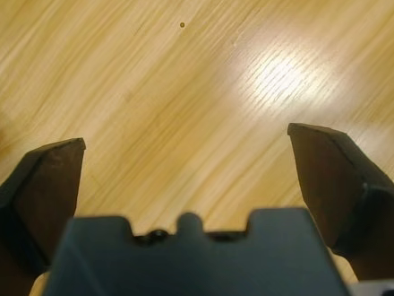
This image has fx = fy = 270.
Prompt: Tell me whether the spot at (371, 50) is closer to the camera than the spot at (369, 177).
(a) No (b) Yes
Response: (a)

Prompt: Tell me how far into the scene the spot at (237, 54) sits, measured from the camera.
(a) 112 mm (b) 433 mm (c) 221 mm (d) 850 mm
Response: (c)

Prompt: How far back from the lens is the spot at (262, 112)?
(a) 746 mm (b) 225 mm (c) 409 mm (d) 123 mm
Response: (b)

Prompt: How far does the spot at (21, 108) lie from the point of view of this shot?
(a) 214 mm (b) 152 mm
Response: (a)

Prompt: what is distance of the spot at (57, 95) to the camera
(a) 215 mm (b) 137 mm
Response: (a)

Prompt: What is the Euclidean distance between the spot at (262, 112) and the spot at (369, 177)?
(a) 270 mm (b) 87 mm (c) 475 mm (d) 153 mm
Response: (d)

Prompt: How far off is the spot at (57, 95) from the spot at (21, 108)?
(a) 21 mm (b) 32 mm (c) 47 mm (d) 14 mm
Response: (b)

